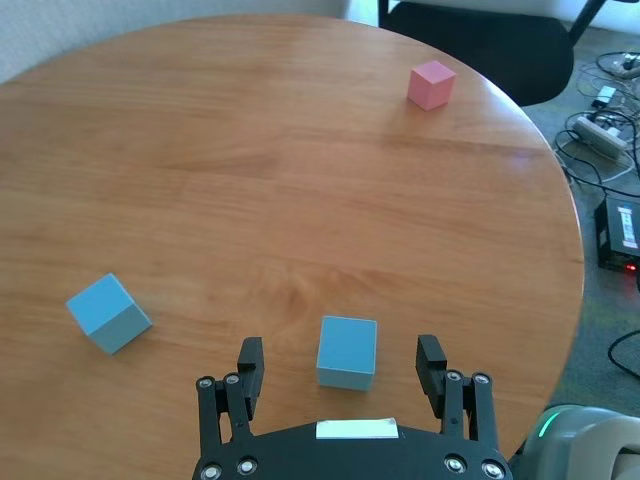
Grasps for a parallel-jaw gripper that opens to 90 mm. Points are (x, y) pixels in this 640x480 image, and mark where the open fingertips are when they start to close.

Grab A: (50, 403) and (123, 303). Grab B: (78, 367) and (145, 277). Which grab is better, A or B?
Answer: B

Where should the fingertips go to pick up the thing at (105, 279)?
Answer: [[78, 348], [152, 294]]

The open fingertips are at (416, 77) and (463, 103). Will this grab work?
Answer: Yes

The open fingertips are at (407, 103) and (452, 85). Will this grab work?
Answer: Yes

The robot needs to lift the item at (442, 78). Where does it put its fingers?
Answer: [[407, 78], [447, 112]]

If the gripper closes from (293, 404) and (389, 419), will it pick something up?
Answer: No

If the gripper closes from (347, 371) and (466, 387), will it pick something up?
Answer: No

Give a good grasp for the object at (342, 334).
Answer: [[301, 353], [391, 364]]

